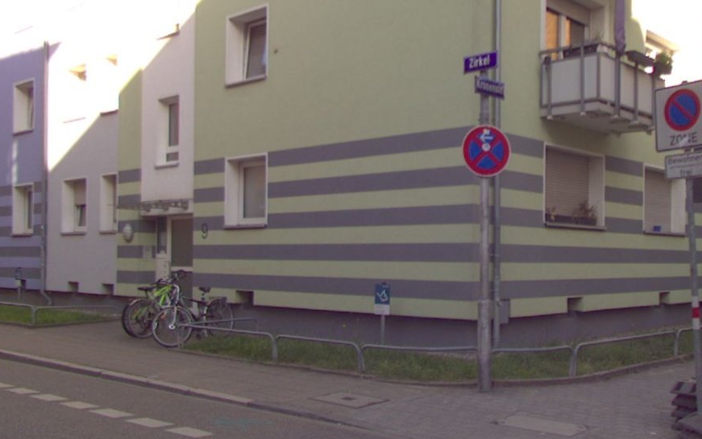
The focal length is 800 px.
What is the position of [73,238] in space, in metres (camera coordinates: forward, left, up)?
(20.82, 7.02, -0.50)

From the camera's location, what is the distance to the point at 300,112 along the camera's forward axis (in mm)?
14475

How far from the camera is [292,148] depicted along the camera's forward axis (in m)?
14.6

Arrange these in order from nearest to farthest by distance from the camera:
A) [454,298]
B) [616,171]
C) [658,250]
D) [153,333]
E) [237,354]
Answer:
[454,298], [237,354], [153,333], [616,171], [658,250]

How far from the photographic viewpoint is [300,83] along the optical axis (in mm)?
14543

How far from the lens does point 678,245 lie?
1709 centimetres

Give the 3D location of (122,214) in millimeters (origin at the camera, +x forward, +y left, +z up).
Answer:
(18089, 5039, 98)

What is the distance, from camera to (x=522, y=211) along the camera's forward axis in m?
12.7

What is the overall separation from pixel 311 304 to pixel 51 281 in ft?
32.3

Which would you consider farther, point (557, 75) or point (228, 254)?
point (228, 254)

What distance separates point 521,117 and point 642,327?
5995 mm

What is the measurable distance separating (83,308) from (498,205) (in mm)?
12240

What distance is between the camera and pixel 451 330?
12091 millimetres

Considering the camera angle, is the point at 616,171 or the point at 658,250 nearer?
the point at 616,171

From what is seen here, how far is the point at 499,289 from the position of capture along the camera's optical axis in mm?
11872

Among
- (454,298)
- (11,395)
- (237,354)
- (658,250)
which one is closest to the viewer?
(11,395)

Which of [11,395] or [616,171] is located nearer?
[11,395]

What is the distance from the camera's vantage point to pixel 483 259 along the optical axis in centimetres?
1182

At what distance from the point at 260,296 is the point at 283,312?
2.32ft

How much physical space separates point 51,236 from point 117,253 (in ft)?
11.0

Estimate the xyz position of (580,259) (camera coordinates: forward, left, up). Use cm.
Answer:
(1400, -407, -70)

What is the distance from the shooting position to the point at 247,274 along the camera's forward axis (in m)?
15.3

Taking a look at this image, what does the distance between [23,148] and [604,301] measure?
627 inches
